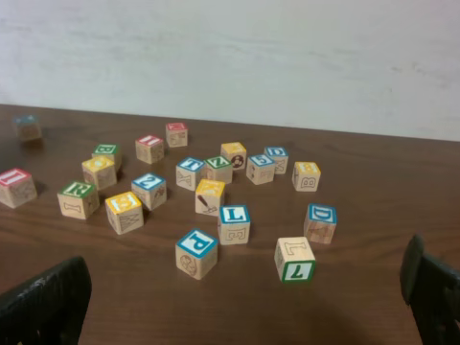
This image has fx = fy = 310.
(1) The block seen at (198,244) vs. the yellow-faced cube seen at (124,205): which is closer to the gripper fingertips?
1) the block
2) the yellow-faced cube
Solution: 1)
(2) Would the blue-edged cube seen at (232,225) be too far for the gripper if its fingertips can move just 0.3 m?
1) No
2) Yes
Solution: 1)
